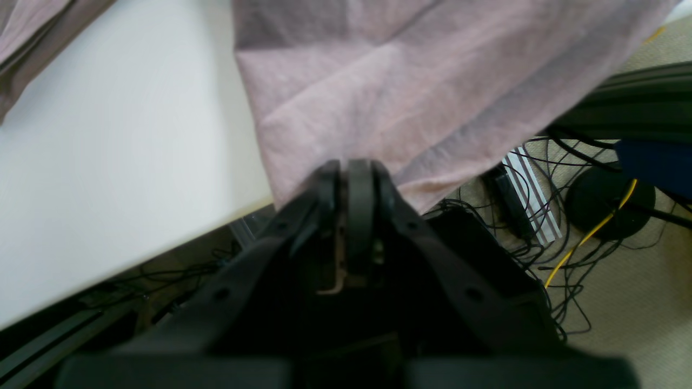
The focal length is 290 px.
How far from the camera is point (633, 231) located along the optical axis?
0.831 m

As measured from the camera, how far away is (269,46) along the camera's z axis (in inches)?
5.20

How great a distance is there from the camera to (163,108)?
16.1 cm

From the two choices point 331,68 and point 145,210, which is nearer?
point 331,68

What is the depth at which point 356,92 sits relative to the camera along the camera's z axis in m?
0.129

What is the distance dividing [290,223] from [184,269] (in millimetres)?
1163

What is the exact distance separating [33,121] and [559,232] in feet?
3.482

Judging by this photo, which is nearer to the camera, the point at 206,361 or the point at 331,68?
the point at 206,361

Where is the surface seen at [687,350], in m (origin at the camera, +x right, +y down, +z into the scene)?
(1.077, 0.491, 0.911)

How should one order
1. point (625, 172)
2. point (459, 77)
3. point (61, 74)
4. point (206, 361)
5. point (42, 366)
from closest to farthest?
point (206, 361) < point (459, 77) < point (61, 74) < point (625, 172) < point (42, 366)

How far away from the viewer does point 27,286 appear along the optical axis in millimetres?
206

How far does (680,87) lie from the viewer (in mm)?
235

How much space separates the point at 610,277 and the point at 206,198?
1.172m

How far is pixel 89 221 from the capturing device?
0.607 feet

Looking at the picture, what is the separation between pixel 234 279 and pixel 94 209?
7.04 inches

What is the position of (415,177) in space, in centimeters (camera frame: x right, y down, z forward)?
(2.9, -0.9, 13.3)

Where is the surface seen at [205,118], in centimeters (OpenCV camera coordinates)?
(-7.9, -4.3, 15.8)

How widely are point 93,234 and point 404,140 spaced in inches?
7.98

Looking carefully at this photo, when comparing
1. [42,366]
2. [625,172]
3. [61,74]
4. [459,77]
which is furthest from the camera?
[42,366]

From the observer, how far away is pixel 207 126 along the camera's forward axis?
159 mm

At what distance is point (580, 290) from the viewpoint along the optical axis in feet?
3.012

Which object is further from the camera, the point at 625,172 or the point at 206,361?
the point at 625,172

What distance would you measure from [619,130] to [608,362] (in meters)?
0.390
